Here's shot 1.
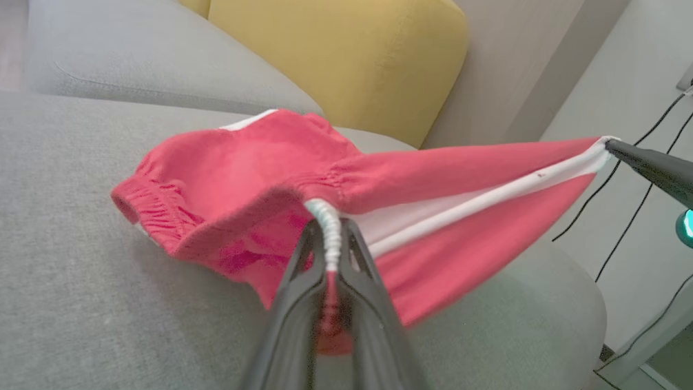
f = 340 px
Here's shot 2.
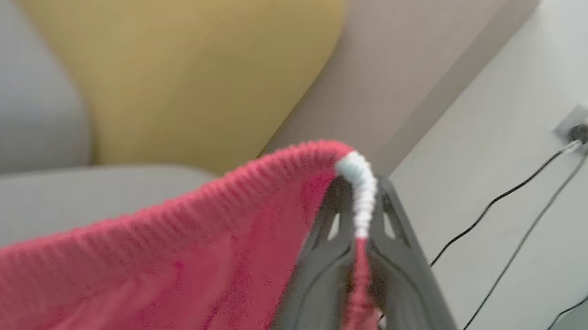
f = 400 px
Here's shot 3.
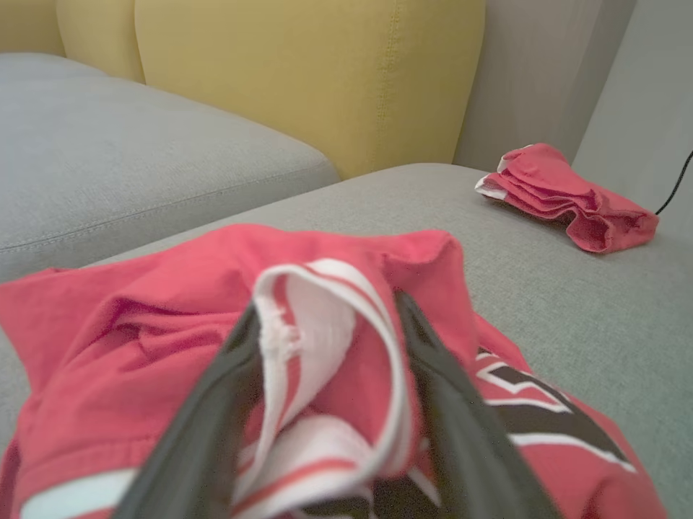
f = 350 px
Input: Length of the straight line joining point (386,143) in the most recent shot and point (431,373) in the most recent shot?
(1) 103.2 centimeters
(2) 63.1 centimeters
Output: (2)
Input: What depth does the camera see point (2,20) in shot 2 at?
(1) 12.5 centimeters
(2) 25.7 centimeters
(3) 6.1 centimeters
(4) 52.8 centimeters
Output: (4)
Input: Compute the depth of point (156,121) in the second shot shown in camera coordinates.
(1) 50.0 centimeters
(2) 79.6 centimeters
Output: (1)
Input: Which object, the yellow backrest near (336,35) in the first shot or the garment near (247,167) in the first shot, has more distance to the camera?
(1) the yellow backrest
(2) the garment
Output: (1)
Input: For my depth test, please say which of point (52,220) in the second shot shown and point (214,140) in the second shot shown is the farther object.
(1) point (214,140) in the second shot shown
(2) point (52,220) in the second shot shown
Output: (1)
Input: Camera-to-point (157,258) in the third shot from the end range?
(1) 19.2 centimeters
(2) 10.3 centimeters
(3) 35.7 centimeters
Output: (1)
